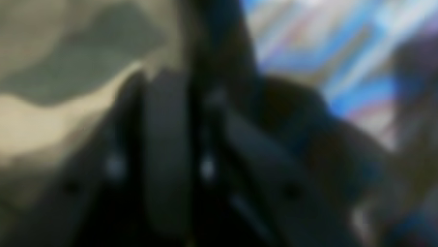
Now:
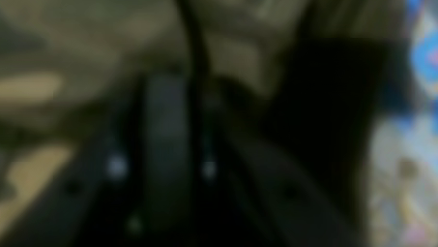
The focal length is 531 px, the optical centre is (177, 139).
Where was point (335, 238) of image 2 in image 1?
on the gripper
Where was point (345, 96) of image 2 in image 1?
out of view
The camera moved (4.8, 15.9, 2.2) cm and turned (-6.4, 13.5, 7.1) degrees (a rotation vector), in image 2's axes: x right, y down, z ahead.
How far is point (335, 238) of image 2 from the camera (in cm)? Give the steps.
In image 1: it moves with the camera, so can't triangulate
Depth ≈ 7.3 cm
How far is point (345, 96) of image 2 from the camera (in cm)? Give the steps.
In image 1: out of view, so can't triangulate
Depth ≈ 16.8 cm
